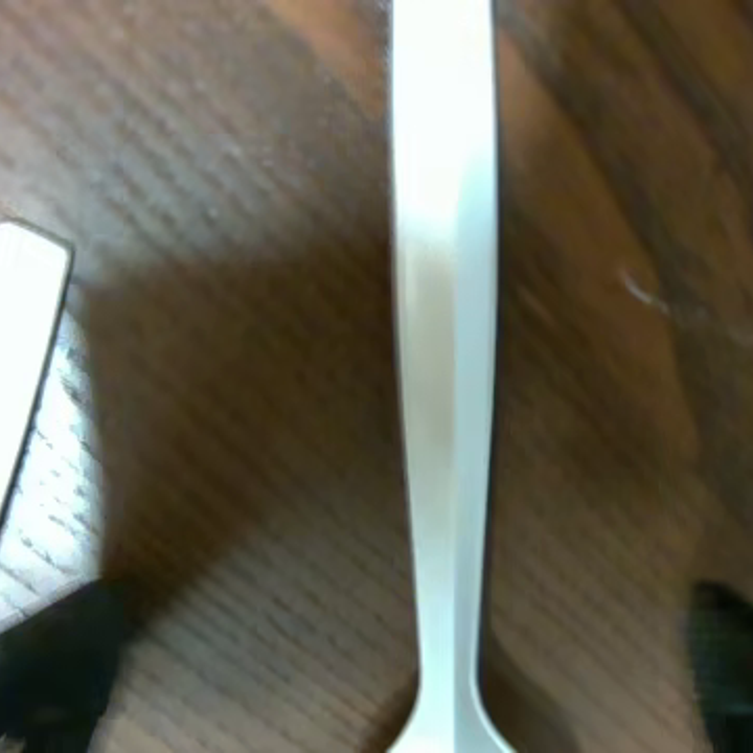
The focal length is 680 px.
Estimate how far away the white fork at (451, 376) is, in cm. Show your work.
Real size: about 1.1 cm
Edge pixels: (400, 376), (492, 376)
Size in the image = 492 - 400 = 92 px
Depth = focal length * real size / size in the image = 680 * 1.1 / 92 = 8.1 cm
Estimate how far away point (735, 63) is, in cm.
7.5
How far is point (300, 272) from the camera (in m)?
0.081
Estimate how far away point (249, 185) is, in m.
0.077
